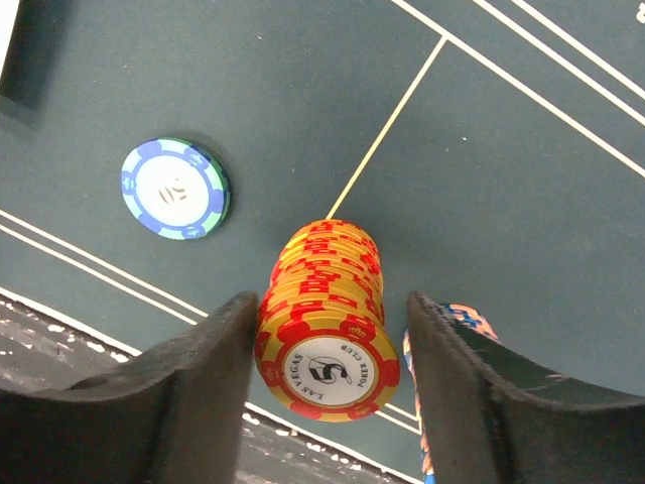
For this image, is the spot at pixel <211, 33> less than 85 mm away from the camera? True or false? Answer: false
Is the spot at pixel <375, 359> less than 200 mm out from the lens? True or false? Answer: true
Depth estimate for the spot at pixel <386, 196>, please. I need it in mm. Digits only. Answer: 170
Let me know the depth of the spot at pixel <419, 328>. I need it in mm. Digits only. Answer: 128
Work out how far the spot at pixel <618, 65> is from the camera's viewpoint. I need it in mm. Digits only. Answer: 141
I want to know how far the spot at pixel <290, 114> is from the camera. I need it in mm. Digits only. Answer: 159
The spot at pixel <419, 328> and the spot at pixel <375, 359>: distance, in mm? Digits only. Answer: 18
